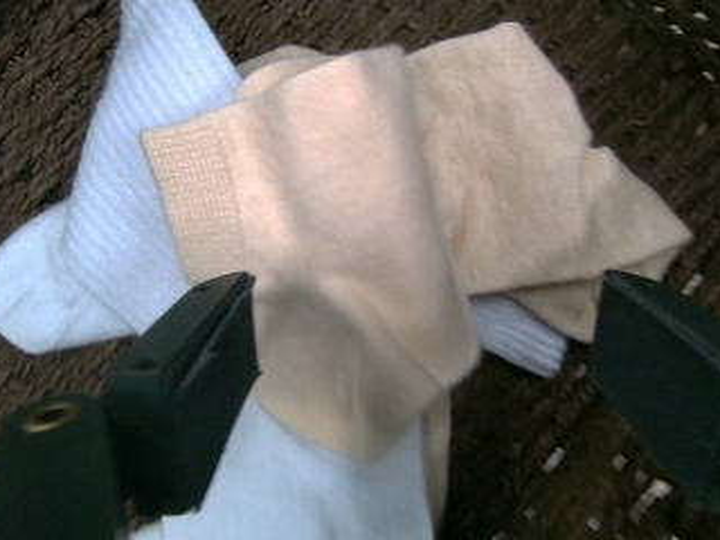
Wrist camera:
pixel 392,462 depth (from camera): 149 mm
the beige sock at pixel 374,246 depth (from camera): 112 mm
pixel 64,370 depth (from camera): 158 mm
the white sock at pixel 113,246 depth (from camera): 133 mm
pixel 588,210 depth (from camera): 148 mm
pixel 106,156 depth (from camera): 130 mm
